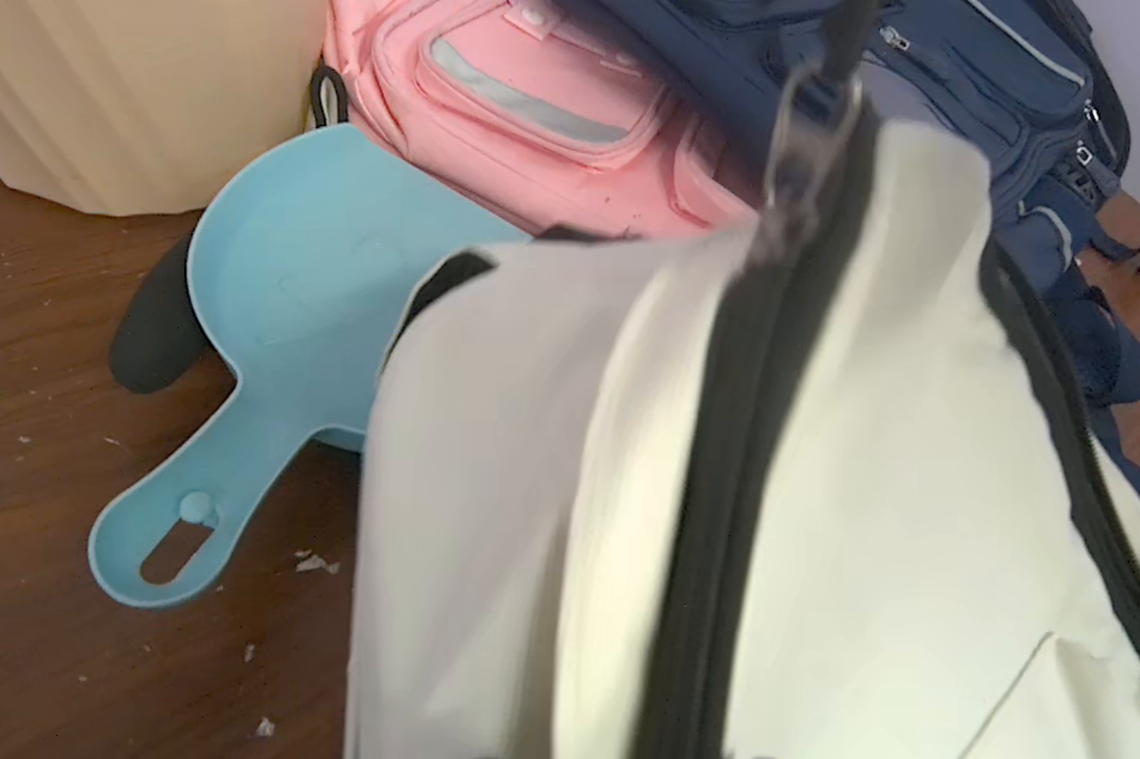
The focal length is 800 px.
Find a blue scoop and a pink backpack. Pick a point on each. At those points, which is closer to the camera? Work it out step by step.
Blue scoop: pixel (329, 230), depth: about 33.1 cm
Pink backpack: pixel (497, 95), depth: about 37.4 cm
Depths: 33.1 < 37.4
Closer to the camera: blue scoop
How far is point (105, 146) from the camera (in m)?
0.326
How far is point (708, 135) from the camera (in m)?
0.405
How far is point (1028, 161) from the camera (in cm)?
45.1
